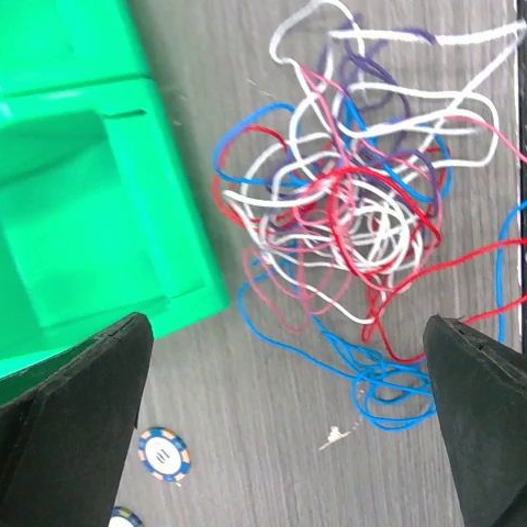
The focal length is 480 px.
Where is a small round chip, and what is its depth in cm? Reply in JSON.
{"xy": [163, 450], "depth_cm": 31.9}
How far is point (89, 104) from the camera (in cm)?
21.3
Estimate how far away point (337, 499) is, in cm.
28.4
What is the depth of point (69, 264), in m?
0.309
